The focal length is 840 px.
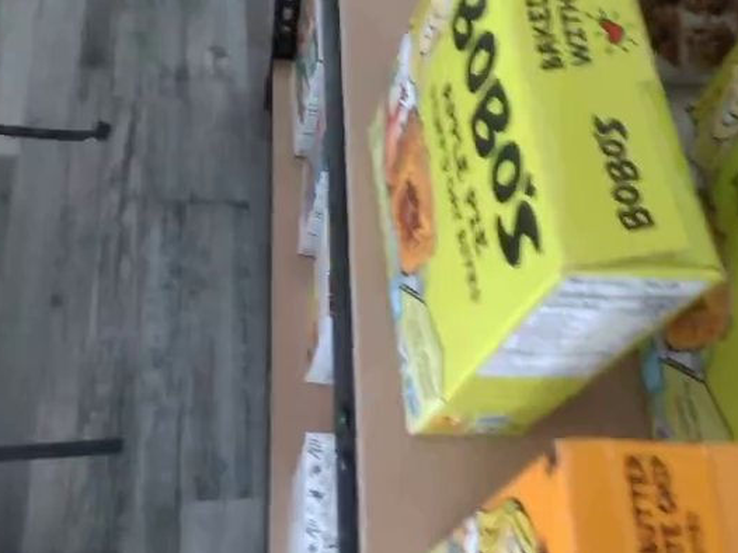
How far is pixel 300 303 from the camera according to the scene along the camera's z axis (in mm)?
1070

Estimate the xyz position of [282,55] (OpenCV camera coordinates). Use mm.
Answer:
(-125, -320, 1232)

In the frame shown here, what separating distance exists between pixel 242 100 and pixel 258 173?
0.137 meters

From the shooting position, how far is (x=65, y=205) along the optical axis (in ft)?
3.864

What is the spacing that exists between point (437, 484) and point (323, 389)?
69.4 cm

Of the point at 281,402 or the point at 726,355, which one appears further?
the point at 281,402

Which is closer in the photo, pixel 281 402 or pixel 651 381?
pixel 651 381

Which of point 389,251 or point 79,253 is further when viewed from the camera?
point 79,253

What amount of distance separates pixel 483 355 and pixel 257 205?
0.981 m

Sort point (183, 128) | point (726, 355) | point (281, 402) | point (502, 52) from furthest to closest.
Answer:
point (183, 128), point (281, 402), point (726, 355), point (502, 52)

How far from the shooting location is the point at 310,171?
108.8 centimetres

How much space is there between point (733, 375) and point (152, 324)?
0.908 m

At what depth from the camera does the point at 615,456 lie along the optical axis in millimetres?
189

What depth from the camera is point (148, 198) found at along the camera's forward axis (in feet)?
3.935

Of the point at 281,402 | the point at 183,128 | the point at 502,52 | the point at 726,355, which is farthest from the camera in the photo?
the point at 183,128

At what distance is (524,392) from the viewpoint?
296 mm

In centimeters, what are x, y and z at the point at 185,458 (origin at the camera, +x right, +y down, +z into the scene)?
(-22.1, 22.0, 103.7)

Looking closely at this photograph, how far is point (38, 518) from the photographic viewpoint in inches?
38.70

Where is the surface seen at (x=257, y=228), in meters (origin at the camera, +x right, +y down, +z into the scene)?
(-0.158, -0.068, 1.200)

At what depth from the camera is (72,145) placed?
4.023 ft

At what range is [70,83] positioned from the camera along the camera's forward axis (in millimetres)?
1277

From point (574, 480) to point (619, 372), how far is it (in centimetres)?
19.1

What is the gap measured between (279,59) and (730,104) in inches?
39.02
